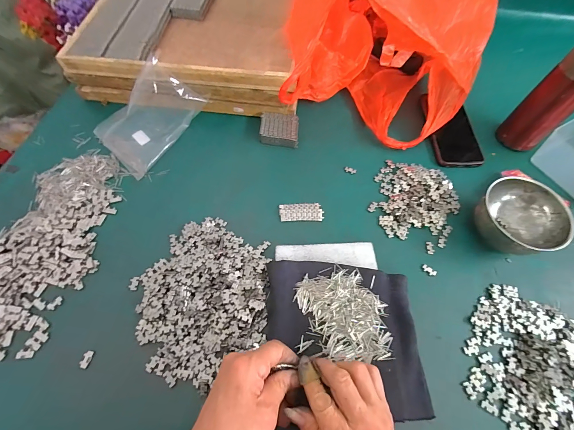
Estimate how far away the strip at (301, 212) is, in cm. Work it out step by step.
Edge pixels: (278, 212), (324, 212)
Actual size ≈ 6.9 cm
Apparent size = 324 - 278 = 46 px
Focal length ≈ 280 px
Distance = focal length × actual size / apparent size = 280 × 6.9 / 46 = 42.0 cm
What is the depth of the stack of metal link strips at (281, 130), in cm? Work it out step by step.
Edge pixels: (259, 130), (298, 130)
Actual size ≈ 6.8 cm
Apparent size = 298 - 259 = 39 px
Distance = focal length × actual size / apparent size = 280 × 6.8 / 39 = 48.8 cm
